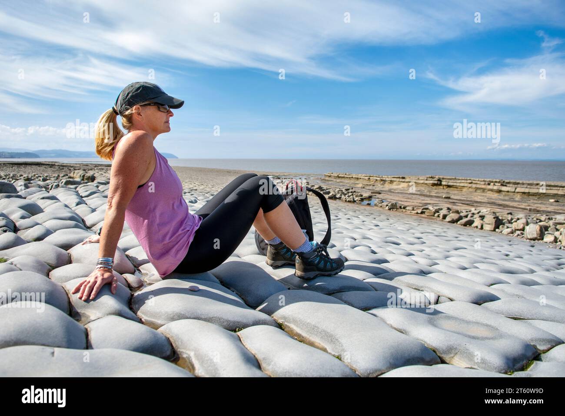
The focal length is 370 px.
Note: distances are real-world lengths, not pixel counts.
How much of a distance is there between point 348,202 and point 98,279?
11.7 meters

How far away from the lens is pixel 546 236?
721 cm

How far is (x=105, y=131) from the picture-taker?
245cm

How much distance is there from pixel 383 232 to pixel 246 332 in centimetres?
468

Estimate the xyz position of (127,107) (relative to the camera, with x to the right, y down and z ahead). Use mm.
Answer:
(-990, -641, 2361)

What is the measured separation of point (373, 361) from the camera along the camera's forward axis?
167 cm

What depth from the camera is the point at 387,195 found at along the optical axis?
16406 millimetres

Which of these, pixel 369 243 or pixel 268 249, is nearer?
pixel 268 249

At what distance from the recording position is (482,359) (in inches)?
71.2

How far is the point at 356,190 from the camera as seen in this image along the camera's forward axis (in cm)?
1803

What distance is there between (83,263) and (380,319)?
2033mm

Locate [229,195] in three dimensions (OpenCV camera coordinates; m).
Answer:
(-0.41, -0.10, 2.87)

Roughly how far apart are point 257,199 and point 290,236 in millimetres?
385

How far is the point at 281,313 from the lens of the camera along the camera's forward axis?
7.17 ft

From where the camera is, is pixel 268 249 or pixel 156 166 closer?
pixel 156 166

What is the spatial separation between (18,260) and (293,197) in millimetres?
2053

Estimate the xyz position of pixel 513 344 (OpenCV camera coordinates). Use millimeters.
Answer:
(1240, 730, 1984)

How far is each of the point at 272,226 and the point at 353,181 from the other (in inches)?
990

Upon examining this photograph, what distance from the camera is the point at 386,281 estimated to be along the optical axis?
298 centimetres

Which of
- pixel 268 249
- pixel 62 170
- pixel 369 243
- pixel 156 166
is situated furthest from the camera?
pixel 62 170

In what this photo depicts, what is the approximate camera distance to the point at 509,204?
14.6m

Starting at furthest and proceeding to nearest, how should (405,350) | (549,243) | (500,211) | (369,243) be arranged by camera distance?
(500,211)
(549,243)
(369,243)
(405,350)

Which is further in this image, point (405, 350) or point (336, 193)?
point (336, 193)
